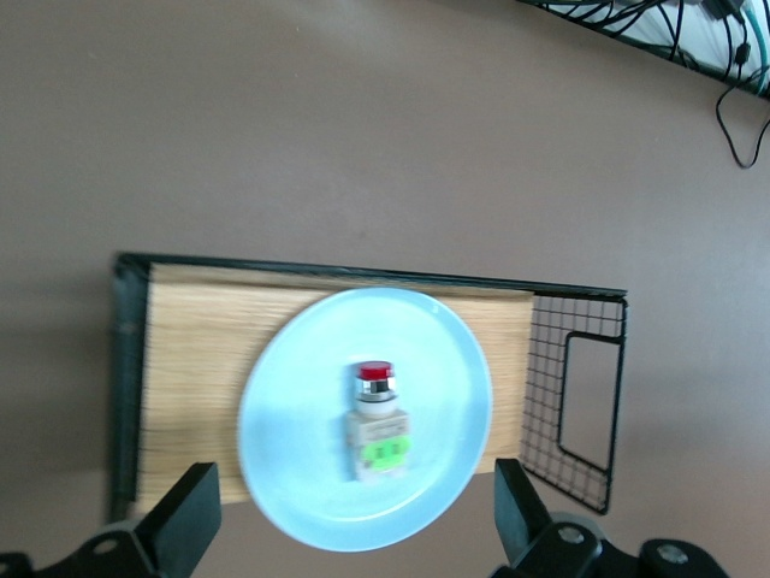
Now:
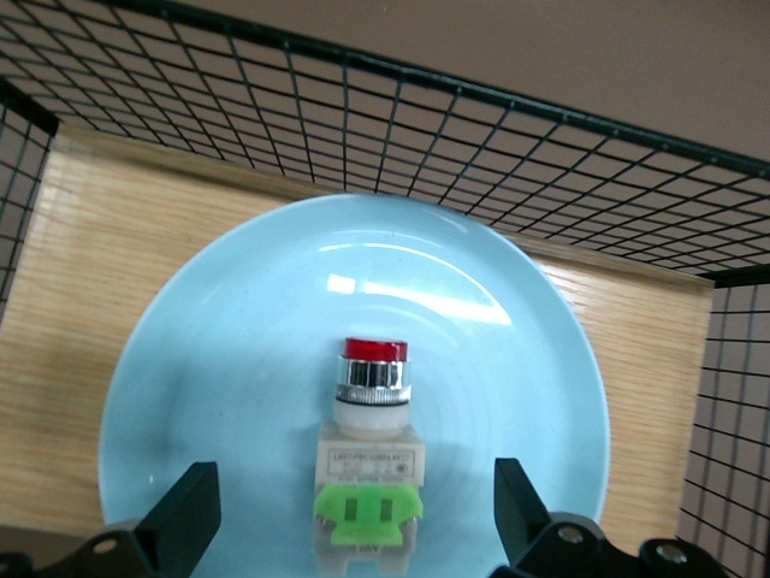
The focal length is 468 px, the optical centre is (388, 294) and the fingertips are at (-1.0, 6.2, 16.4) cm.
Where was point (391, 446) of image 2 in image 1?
[393, 419]
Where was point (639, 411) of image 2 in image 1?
[501, 368]
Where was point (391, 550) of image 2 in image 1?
[399, 466]
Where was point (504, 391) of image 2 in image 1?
[437, 374]
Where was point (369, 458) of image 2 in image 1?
[385, 427]
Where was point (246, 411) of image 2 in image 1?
[302, 415]
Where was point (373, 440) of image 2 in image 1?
[384, 418]
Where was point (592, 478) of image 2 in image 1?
[483, 406]
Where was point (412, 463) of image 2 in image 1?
[405, 424]
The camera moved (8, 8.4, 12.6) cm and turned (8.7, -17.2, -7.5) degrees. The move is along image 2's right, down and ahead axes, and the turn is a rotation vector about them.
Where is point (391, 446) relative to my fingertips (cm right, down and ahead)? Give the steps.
Match in image 1: (393, 419)
Lens distortion: small
Corrected for the turn = (393, 419) rotated by (-8.7, 17.2, 7.5) degrees = (519, 517)
Parallax in x = 519 - 391 = 128 px
Pixels from centre = 519 - 388 = 131 px
Depth = (focal length * move right - pixels from centre * move ahead) / parallax = (468 * 8 - 131 * 12.6) / 128 = (3744 - 1650.6) / 128 = 2093.4 / 128 = 16.4 cm
Right of the camera = (x - centre x) * depth / focal length = (391 - 388) * 16.4 / 468 = 0.1 cm
Down from the camera = (y - centre y) * depth / focal length = (446 - 294) * 16.4 / 468 = 5.3 cm
From the fingertips = (right, down, depth) - fingertips = (0.1, 5.3, 16.4) - (-1.0, 6.2, 16.4) = (1.1, -0.9, 0.0) cm
Would closing now pinch that exact spot? yes
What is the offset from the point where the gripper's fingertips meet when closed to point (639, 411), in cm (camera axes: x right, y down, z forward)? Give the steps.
Match in image 1: (501, 368)
Lens distortion: small
Corrected for the turn = (501, 368) rotated by (-8.7, 17.2, 7.5) degrees = (657, 486)
Parallax in y = 486 - 411 = 75 px
Pixels from centre = 486 - 294 = 192 px
Depth = (focal length * move down - pixels from centre * move ahead) / parallax = (468 * 8.4 - 192 * 12.6) / 75 = (3931.2 - 2419.2) / 75 = 1512 / 75 = 20.2 cm
Right of the camera = (x - centre x) * depth / focal length = (639 - 388) * 20.2 / 468 = 10.8 cm
Down from the camera = (y - centre y) * depth / focal length = (411 - 294) * 20.2 / 468 = 5.0 cm
From the fingertips = (right, down, depth) - fingertips = (10.8, 5.0, 20.2) - (-1.0, 6.2, 16.4) = (11.8, -1.2, 3.8) cm
Would closing now pinch that exact spot? no
